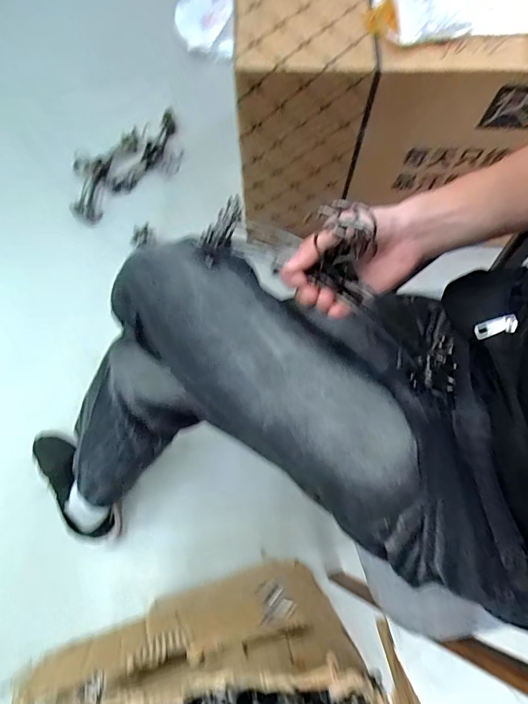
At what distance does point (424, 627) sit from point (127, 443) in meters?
0.471

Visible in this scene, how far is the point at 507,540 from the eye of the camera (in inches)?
13.57

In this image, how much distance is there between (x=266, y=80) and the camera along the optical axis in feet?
2.061

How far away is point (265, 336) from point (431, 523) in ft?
0.753

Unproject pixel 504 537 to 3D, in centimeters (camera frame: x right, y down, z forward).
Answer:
(20.7, 15.9, 34.7)

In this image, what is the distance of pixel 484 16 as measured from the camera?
63.9 cm

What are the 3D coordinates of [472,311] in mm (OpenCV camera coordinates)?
(213, -41, 414)

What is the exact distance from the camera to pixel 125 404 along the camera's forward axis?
559 millimetres

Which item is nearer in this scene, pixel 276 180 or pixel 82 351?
pixel 276 180

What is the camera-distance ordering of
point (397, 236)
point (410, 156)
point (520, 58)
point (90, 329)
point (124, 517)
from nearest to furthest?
1. point (397, 236)
2. point (520, 58)
3. point (410, 156)
4. point (124, 517)
5. point (90, 329)

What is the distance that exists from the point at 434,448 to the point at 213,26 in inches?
62.06

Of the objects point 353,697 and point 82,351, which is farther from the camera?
point 82,351

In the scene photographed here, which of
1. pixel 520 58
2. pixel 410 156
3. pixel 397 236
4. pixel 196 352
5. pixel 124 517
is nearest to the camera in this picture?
pixel 397 236

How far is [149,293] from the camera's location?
0.437m

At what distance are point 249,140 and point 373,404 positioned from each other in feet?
1.876

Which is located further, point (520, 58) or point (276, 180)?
point (276, 180)

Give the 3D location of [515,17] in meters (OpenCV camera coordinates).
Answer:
(0.407, -0.541, 0.654)

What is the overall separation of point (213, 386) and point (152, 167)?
0.936 meters

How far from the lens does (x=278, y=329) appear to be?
402 mm

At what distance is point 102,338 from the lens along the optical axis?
1.584m

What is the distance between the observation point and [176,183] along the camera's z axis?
1.200 meters

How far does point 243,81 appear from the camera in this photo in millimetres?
626

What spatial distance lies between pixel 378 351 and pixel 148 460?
42.4 cm
